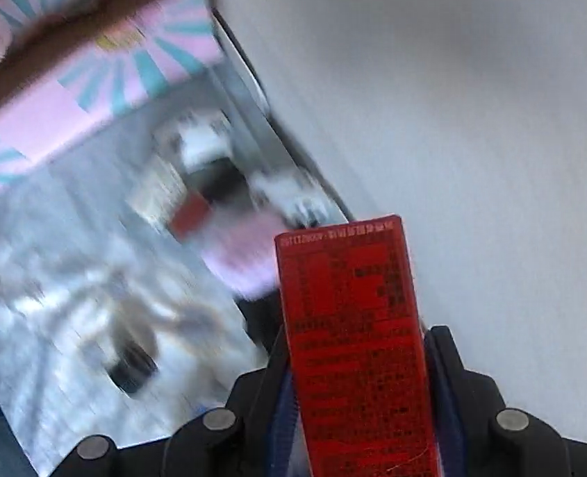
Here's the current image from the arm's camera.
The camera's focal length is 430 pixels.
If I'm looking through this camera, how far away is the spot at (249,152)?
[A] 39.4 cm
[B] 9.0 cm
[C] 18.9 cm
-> A
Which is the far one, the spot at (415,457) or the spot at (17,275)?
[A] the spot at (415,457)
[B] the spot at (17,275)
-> B
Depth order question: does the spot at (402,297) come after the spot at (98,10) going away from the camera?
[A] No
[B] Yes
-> A
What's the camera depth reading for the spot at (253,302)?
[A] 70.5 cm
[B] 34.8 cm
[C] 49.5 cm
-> B
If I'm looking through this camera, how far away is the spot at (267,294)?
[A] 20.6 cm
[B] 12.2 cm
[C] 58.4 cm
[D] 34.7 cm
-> D
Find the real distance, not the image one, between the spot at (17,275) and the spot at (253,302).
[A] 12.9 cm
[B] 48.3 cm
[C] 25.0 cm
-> C
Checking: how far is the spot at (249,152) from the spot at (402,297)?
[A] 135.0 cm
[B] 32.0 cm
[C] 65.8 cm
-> B
